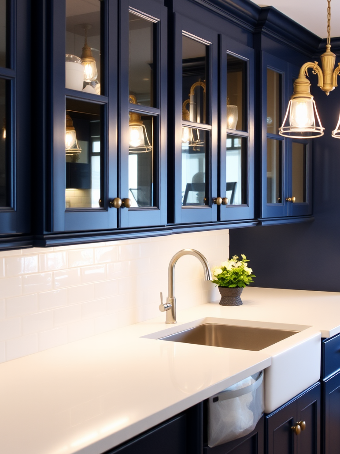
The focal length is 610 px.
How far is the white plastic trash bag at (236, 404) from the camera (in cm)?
198.3
